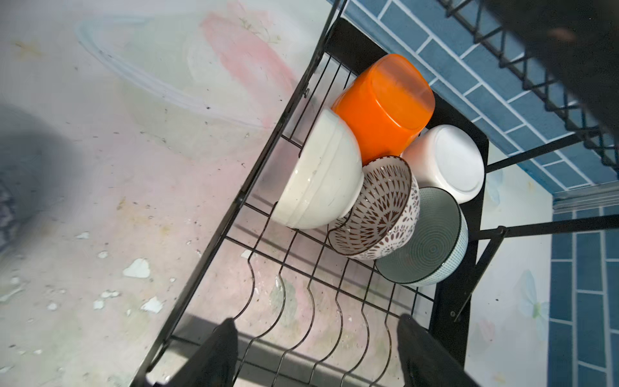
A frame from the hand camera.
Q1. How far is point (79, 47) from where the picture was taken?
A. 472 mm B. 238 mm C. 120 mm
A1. B

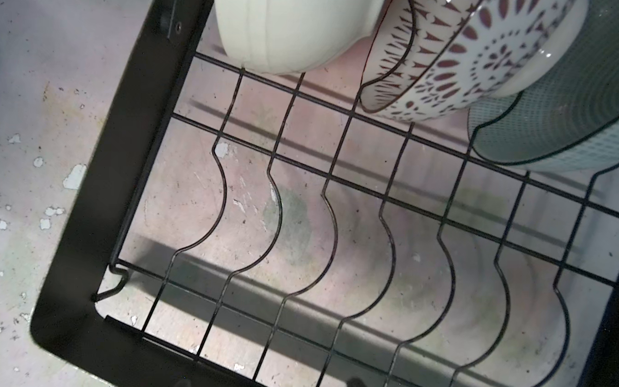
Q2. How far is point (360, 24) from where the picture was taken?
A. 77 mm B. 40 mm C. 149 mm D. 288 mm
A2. C

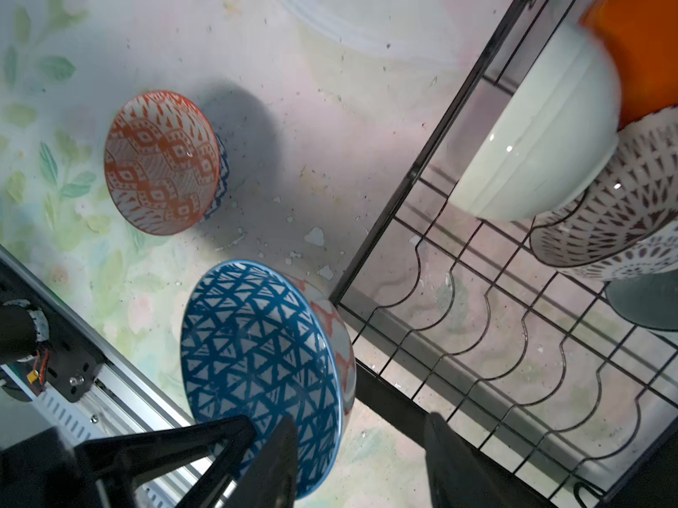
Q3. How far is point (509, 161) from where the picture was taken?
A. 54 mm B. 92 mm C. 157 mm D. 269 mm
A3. C

